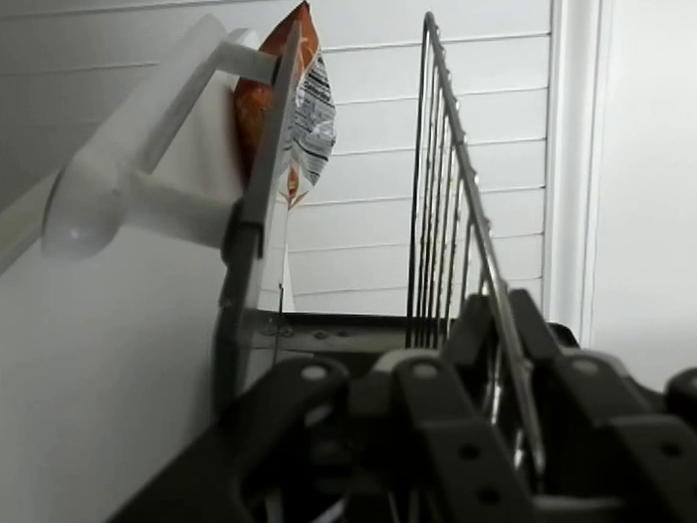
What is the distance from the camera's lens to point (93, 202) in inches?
6.05

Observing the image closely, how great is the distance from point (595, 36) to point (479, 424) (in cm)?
110.5

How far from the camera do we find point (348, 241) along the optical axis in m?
1.263

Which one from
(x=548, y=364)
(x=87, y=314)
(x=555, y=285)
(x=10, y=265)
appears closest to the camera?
(x=548, y=364)

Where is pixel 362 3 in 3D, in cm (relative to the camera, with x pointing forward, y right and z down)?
(109.6, 2.2, -39.0)

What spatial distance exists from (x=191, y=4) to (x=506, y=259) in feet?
2.145

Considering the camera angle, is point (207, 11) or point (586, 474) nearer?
point (586, 474)

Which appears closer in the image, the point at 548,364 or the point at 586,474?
the point at 586,474

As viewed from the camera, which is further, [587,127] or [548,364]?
[587,127]

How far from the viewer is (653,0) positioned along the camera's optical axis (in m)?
1.074

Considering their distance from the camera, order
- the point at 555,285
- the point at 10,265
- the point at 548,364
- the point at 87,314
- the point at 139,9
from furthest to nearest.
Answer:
the point at 555,285, the point at 139,9, the point at 87,314, the point at 10,265, the point at 548,364

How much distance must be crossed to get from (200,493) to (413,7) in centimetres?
109.3

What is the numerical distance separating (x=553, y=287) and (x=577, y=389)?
1.170m

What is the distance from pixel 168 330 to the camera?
0.969 feet

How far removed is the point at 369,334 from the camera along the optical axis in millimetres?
447

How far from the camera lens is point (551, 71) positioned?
1.119 meters

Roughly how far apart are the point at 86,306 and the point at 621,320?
1196mm

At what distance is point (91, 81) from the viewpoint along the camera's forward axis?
1.138m

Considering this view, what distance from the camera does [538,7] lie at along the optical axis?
43.05 inches

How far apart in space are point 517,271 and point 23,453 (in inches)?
45.22

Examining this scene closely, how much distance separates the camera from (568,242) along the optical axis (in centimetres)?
121.6

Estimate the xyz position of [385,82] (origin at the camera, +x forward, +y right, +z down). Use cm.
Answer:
(114.6, 5.9, -28.3)

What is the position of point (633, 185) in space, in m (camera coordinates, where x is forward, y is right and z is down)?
(1.178, 0.464, -0.123)
